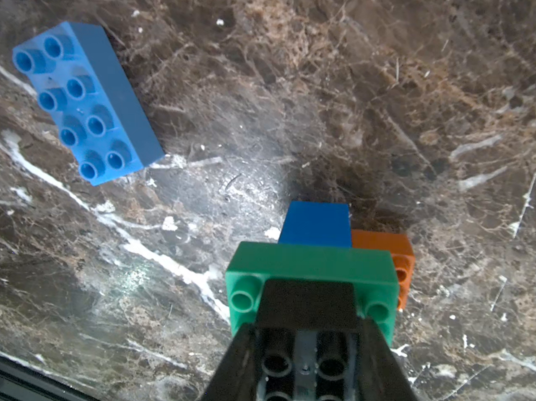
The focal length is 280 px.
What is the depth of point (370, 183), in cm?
14.9
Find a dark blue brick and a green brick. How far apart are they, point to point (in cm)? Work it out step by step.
Dark blue brick: pixel (316, 224), depth ≈ 13.5 cm
Green brick: pixel (312, 269), depth ≈ 10.4 cm
Gap in the image plane ≈ 1.1 cm
Depth gap = 13.5 - 10.4 = 3.1 cm
Distance = √(gap in the image plane² + depth gap²) = √(1.1² + 3.1²) = 3.3 cm
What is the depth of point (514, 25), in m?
0.119
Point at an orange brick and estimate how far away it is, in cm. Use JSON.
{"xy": [386, 241], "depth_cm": 14.9}
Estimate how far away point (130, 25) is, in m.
0.133
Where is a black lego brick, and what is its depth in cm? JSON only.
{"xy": [304, 366], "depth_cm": 8.8}
